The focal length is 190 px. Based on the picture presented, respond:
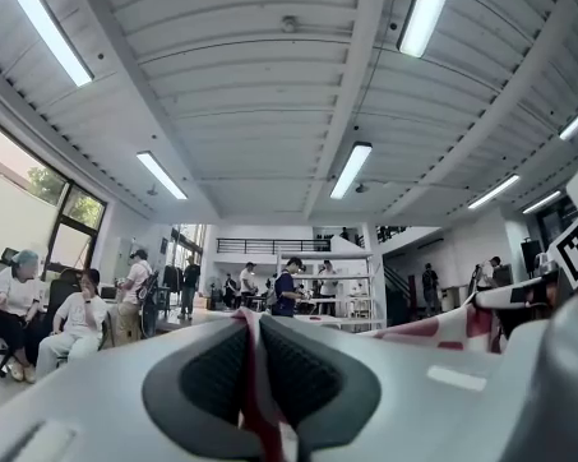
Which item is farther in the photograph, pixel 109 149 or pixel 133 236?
pixel 133 236

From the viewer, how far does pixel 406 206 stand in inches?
153.24

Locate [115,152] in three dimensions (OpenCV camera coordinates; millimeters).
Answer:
(-2542, -1186, 2017)

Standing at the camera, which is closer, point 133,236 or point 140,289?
point 140,289

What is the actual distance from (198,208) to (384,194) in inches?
157.89

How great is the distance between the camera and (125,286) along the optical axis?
1.94 m

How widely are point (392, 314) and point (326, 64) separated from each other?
3.90 meters

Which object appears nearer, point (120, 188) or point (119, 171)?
point (119, 171)

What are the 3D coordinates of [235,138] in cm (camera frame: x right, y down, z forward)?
(-64.3, -116.8, 218.6)

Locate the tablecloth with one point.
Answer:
(257,410)

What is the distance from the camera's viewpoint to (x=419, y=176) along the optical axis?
3085 millimetres

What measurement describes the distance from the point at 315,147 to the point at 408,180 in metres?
1.96

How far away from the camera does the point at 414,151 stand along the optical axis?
2473mm

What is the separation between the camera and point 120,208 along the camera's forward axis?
3.03 metres

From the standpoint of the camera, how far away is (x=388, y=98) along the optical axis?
1.70 metres

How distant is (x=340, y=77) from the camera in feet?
4.90

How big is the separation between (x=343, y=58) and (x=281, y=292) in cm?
283.4

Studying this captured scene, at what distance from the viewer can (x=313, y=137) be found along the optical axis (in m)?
2.25
